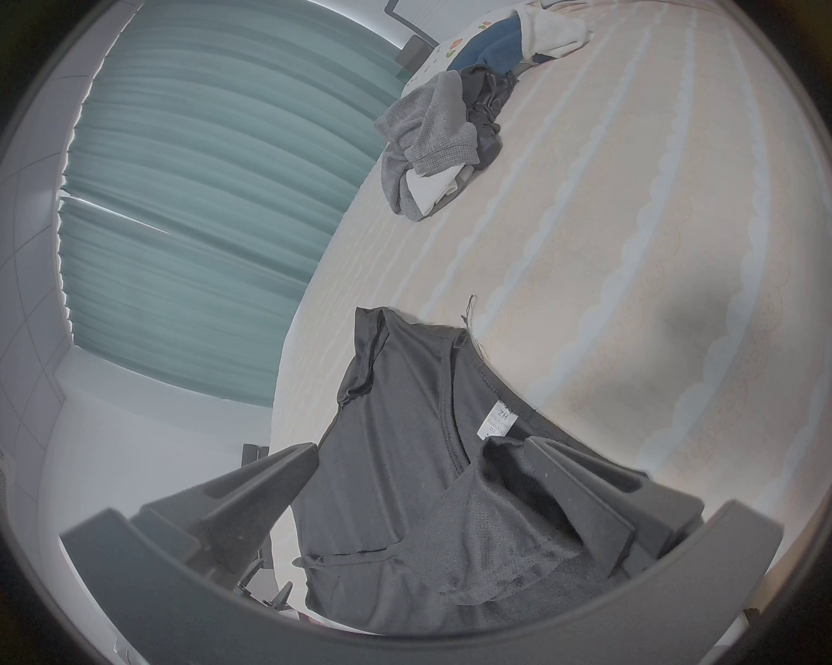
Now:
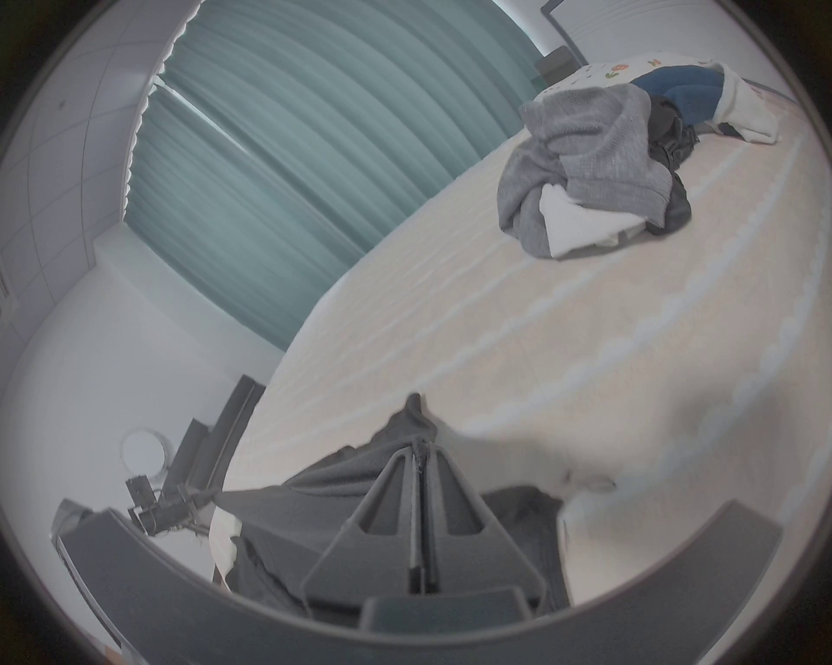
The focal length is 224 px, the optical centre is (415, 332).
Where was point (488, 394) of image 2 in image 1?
[412, 309]
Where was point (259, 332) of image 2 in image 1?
[241, 397]
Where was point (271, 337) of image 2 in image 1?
[254, 399]
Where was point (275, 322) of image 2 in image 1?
[252, 386]
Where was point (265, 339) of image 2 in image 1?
[248, 403]
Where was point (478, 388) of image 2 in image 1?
[407, 310]
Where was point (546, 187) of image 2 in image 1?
[407, 173]
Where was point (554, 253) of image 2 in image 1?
[425, 212]
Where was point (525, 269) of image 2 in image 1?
[415, 231]
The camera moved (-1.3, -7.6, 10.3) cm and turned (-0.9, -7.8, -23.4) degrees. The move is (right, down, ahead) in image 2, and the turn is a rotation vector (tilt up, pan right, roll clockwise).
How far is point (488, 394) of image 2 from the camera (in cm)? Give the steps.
In image 1: (412, 309)
Lens distortion: small
Without the rotation = (412, 309) rotated by (0.9, 7.8, 23.4) degrees = (452, 312)
Disparity in y = 312 - 394 = -82 px
Pixels from centre = 312 - 332 = -20 px
Depth = (focal length * move down - pixels from centre * move ahead) / disparity = (224 * (-7.6) - (-20) * 10.3) / (-82) = (-1702.4 - (-206)) / (-82) = -1496.4 / (-82) = 18.2 cm
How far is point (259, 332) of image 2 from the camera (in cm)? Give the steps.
In image 1: (241, 397)
Lens distortion: too large to triangulate
Estimated depth: about 211.6 cm
